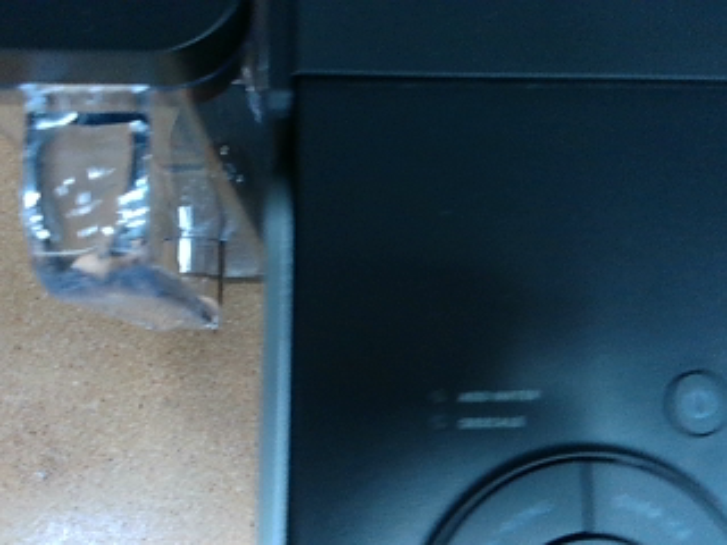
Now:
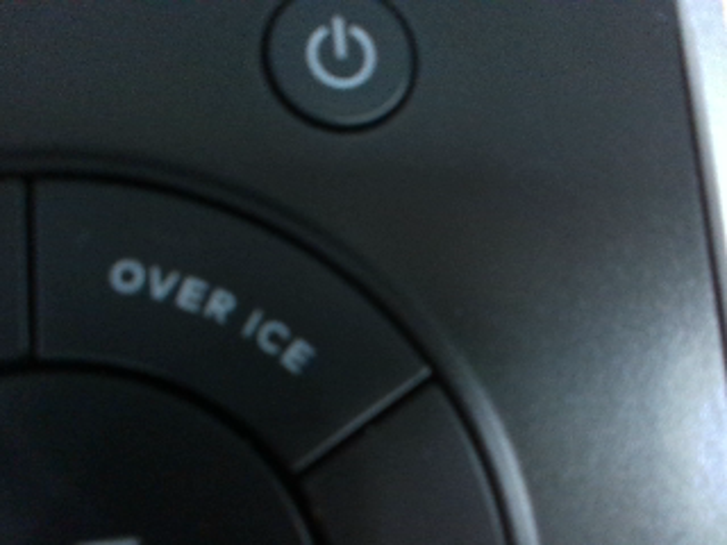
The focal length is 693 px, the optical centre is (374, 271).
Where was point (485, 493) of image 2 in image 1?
out of view
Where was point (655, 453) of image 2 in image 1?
out of view
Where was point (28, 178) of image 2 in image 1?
[587, 460]
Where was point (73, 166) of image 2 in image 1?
[604, 453]
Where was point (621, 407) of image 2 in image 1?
out of view
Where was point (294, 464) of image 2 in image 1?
out of view
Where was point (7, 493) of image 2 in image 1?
out of view
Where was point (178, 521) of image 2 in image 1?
out of view
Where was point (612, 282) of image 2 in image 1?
out of view
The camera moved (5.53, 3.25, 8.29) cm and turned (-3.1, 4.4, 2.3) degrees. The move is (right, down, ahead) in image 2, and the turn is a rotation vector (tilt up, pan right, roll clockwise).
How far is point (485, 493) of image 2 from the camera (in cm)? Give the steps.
In image 1: out of view, so can't triangulate
Depth ≈ 5.2 cm
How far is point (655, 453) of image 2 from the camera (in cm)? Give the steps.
In image 1: out of view, so can't triangulate
Depth ≈ 5.6 cm
